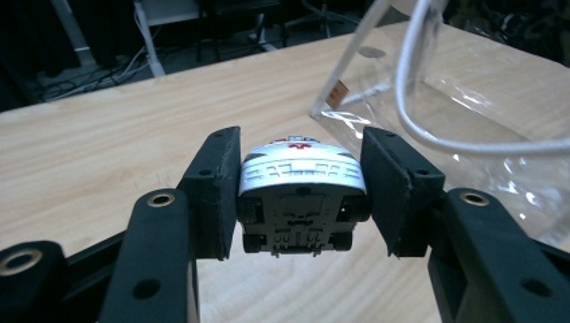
What's the range from the camera to the point at column 167, row 37 in metres? Answer: 2.00
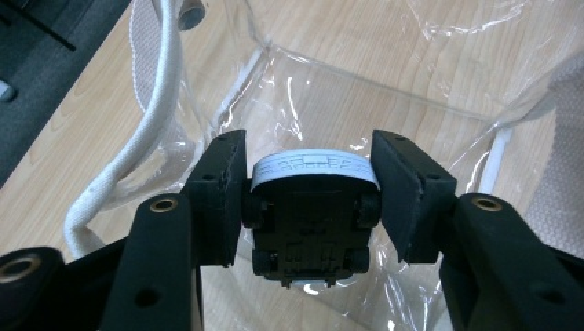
What's the range from the camera to the point at column 28, row 15 in metres? Answer: 1.13
